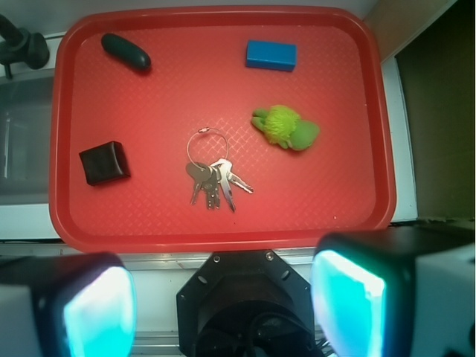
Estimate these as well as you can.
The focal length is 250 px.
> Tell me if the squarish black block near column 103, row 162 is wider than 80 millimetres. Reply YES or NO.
NO
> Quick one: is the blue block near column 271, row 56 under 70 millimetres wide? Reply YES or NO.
YES
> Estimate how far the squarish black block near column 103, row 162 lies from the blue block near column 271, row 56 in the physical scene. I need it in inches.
Close to 9.3 inches.
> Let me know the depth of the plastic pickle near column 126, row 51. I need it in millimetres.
Close to 285 millimetres.
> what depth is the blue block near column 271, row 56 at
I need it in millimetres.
I'd say 294 millimetres.
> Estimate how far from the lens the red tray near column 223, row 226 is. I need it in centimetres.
It's 28.8 centimetres away.
